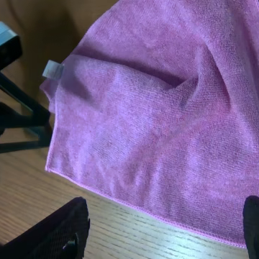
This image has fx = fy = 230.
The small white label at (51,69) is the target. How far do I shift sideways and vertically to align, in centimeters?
Needs 13.0 cm to the left and 2.2 cm up to point at the small white label at (51,69).

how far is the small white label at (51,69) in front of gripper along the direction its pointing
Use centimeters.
About 19.9 cm along the axis.

